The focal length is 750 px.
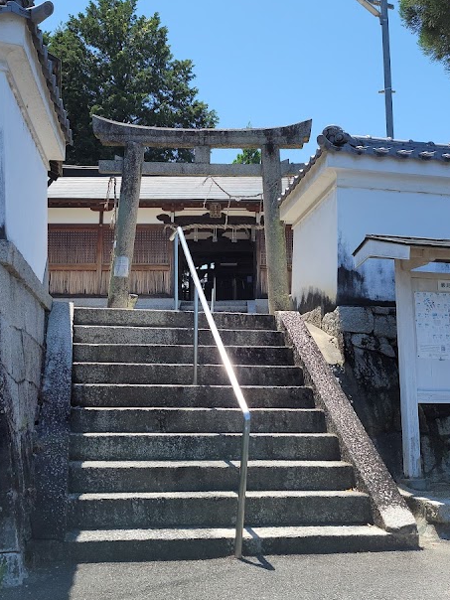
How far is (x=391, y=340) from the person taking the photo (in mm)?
8325

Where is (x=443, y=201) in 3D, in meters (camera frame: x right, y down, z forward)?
(2.59, -1.17, 8.78)

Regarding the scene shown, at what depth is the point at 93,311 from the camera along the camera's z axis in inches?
311

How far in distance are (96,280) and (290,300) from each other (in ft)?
26.3

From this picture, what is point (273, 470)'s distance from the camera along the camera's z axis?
5882 mm

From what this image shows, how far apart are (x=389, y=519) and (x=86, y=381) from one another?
2.87 metres

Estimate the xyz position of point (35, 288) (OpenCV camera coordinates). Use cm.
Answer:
(-163, -10, 642)

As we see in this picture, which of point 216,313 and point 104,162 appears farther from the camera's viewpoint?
point 104,162

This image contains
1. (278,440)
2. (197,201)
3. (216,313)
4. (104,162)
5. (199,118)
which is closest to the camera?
(278,440)

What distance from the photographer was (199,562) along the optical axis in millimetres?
4910

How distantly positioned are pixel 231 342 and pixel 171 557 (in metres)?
3.21

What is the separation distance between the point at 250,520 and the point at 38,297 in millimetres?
2736

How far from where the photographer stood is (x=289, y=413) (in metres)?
6.67

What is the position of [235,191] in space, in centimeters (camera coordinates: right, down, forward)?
(26, -255, 1733)

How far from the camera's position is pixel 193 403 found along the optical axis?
6.64 meters

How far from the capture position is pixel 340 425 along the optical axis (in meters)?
6.42

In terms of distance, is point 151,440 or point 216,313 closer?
point 151,440

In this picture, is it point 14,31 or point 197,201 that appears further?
point 197,201

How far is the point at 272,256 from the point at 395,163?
2325 millimetres

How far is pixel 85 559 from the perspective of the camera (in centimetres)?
489

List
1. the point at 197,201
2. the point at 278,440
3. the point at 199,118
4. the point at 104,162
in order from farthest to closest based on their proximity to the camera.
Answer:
1. the point at 199,118
2. the point at 197,201
3. the point at 104,162
4. the point at 278,440

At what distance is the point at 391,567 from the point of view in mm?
4960

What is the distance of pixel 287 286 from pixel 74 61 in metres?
22.2
